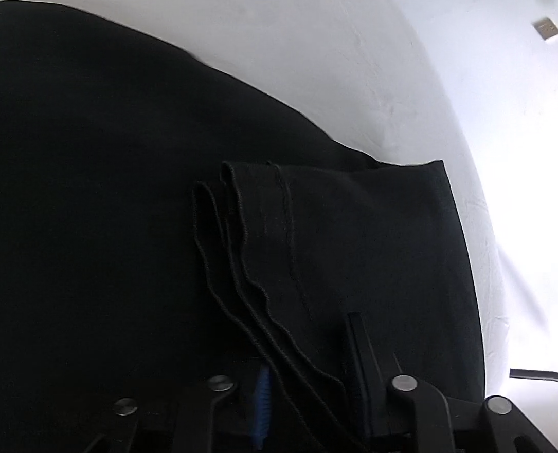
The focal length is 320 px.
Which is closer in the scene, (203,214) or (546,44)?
(203,214)

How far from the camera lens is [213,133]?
0.518 feet

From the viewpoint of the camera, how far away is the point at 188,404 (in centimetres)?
7.1

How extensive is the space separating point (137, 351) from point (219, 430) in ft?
0.189

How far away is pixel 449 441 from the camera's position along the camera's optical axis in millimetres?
51

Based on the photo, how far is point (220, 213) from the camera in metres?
0.135

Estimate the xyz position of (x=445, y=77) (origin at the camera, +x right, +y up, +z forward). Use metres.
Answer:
(0.803, 0.766, 1.303)

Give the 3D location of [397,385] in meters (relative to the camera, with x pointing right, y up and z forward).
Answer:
(0.032, -0.044, 0.074)

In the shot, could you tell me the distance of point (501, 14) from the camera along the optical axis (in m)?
1.056

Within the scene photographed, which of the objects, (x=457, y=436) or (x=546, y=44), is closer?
(x=457, y=436)

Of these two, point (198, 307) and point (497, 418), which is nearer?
point (497, 418)

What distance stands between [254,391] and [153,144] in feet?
0.372

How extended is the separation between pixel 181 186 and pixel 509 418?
150 millimetres

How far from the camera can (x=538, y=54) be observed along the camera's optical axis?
3.063ft

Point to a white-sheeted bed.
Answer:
(217, 13)

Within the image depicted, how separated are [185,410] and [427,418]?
0.060 m

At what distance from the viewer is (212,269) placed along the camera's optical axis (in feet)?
0.427

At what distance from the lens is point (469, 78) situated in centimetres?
120.3
